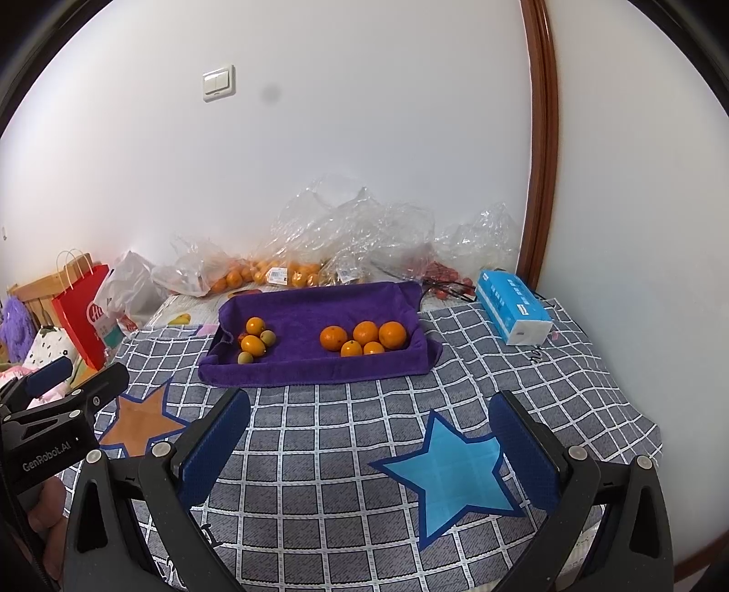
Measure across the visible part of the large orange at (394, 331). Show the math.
Actual span ≈ 4.1 cm
Edge pixels: (382, 344), (402, 325)
Span in pixels = √((402 − 382)² + (344 − 325)²) = 28 px
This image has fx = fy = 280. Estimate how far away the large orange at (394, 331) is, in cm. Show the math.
Depth = focal length × actual span ÷ span in pixels = 280 × 4.1 ÷ 28 = 41.0 cm
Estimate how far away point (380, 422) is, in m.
0.322
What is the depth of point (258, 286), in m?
0.624
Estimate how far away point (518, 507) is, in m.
0.211
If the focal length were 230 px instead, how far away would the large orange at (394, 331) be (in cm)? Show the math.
Depth = focal length × actual span ÷ span in pixels = 230 × 4.1 ÷ 28 = 33.7 cm
